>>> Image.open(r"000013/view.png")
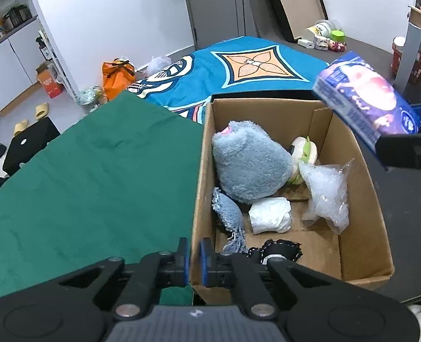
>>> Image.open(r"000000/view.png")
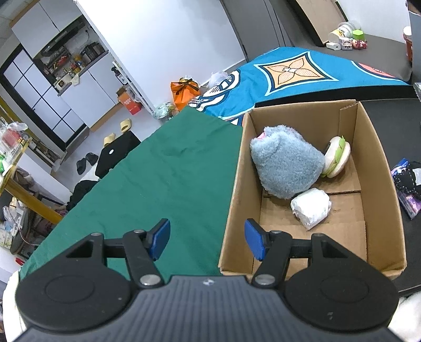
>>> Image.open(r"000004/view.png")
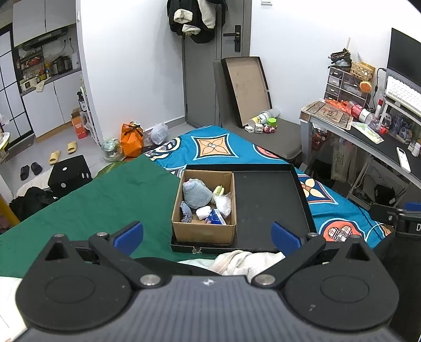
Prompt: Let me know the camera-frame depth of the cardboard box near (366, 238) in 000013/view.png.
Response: About 6.1 in.

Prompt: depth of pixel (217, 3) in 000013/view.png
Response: About 43.8 in.

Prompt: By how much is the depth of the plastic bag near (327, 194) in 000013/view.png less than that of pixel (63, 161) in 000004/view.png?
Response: 37.3 in.

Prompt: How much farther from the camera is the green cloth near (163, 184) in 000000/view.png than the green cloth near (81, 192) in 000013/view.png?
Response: 2.4 in.

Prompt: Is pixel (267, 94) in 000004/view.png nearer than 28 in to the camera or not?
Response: No.

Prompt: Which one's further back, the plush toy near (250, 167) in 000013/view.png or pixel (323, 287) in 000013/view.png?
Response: The plush toy near (250, 167) in 000013/view.png.

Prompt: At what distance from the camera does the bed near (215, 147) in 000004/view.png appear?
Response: About 32.7 in.

